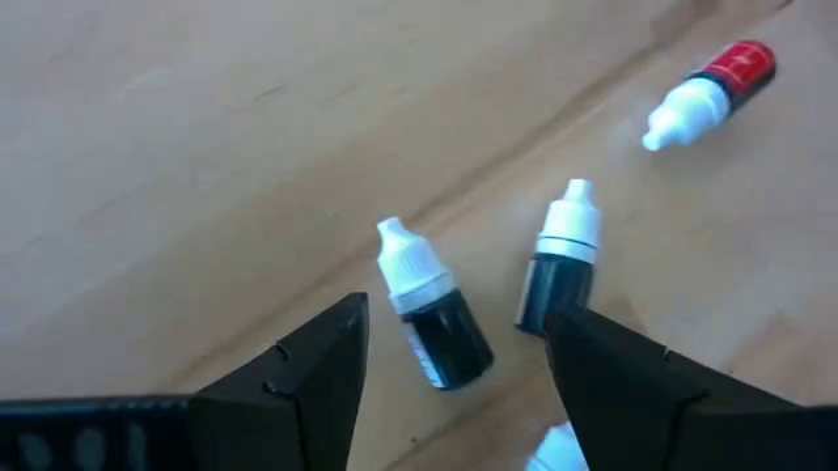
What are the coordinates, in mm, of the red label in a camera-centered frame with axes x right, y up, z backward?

(101, 55, -132)

